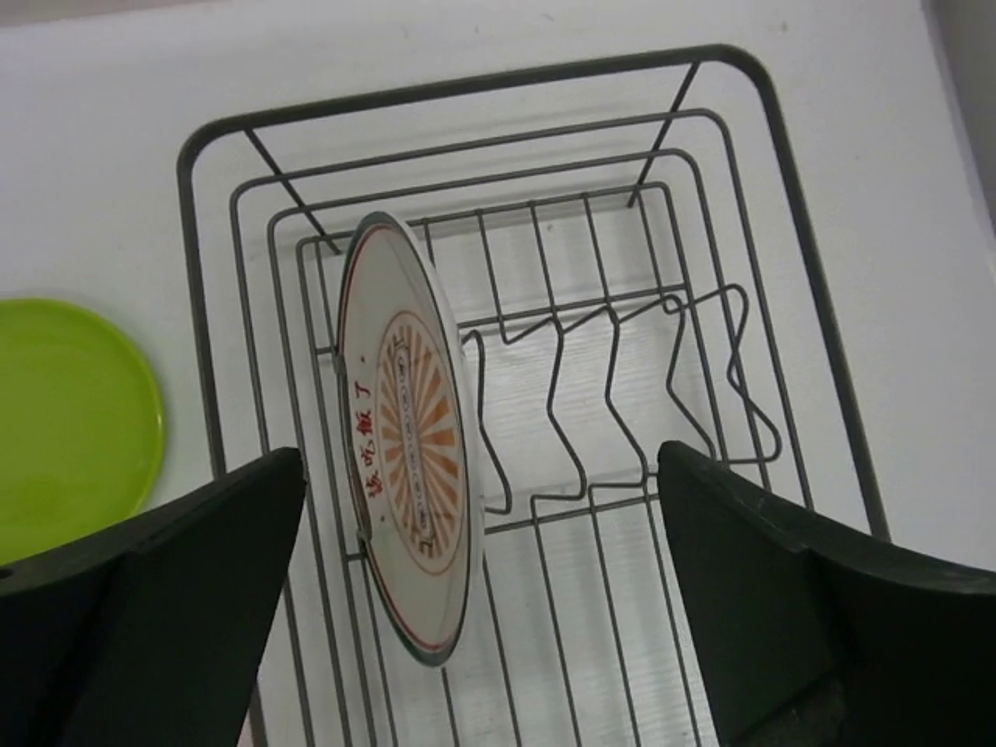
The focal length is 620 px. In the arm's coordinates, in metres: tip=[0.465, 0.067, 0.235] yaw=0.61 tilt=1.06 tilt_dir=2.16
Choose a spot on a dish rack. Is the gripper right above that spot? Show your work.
Dish rack: at (607, 209)
Spot straight below the gripper: (480, 466)
Error right in the picture ~ 0.076 m
Error up in the picture ~ 0.156 m
Picture right, in the arm's axes = (cos(yaw), sin(yaw)) = (cos(0.61), sin(0.61)) = (0.820, 0.573)
Picture up, in the arm's axes = (-sin(yaw), cos(yaw)) = (-0.573, 0.820)
Move = error right * picture right + error up * picture up = 0.076 * (0.820, 0.573) + 0.156 * (-0.573, 0.820) = (-0.027, 0.171) m
Goal = tip + move = (0.465, 0.067) + (-0.027, 0.171) = (0.438, 0.238) m
Distance to move = sqrt((-0.027)**2 + 0.171**2) = 0.173 m
Lined up (within 0.02 m)? 0.173 >= 0.02, so no
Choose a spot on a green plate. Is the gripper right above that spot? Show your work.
Green plate: at (81, 405)
Spot straight below the gripper: (480, 466)
Error right in the picture ~ -0.220 m
Error up in the picture ~ 0.041 m
Picture right, in the arm's axes = (cos(yaw), sin(yaw)) = (cos(0.61), sin(0.61)) = (0.820, 0.573)
Picture up, in the arm's axes = (-sin(yaw), cos(yaw)) = (-0.573, 0.820)
Move = error right * picture right + error up * picture up = -0.220 * (0.820, 0.573) + 0.041 * (-0.573, 0.820) = (-0.204, -0.092) m
Goal = tip + move = (0.465, 0.067) + (-0.204, -0.092) = (0.261, -0.025) m
Distance to move = sqrt((-0.204)**2 + (-0.092)**2) = 0.224 m
Lined up (within 0.02 m)? 0.224 >= 0.02, so no
